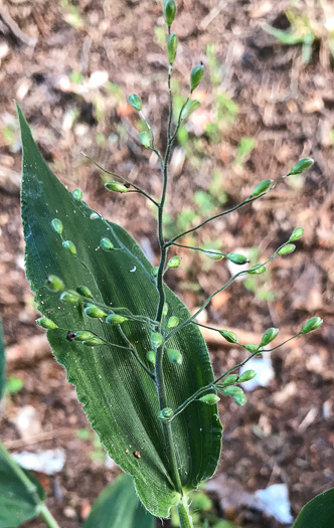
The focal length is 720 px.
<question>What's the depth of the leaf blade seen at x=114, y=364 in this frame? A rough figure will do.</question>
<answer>0.11m</answer>
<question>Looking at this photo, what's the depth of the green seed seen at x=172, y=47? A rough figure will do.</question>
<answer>0.09m</answer>
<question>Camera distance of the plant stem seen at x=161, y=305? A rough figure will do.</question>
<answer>0.09m</answer>
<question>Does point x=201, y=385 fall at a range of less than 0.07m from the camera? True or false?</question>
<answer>False</answer>
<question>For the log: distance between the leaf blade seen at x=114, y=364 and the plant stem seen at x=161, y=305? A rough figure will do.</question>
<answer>0.02m</answer>
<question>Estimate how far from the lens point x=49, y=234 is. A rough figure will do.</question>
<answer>0.11m</answer>
